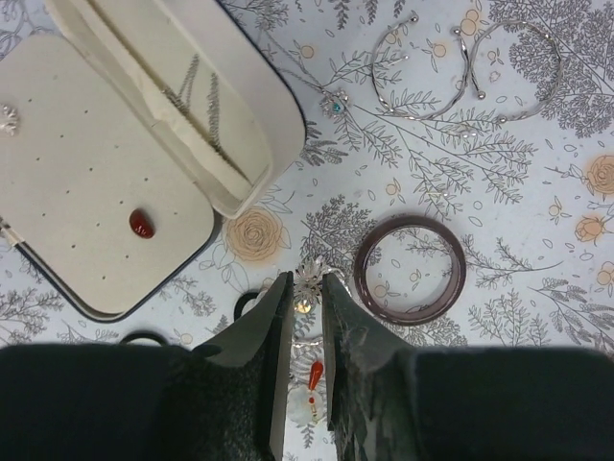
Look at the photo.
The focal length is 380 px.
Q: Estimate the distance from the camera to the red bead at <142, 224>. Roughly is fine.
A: About 22 cm.
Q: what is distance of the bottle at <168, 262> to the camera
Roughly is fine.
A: I'd need a view that shows the bottle, and this one doesn't.
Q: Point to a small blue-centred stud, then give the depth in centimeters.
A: <335, 102>, 25 cm
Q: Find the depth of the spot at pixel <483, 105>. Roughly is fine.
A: The depth is 25 cm.
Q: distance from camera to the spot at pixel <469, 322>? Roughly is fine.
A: Maybe 27 cm.
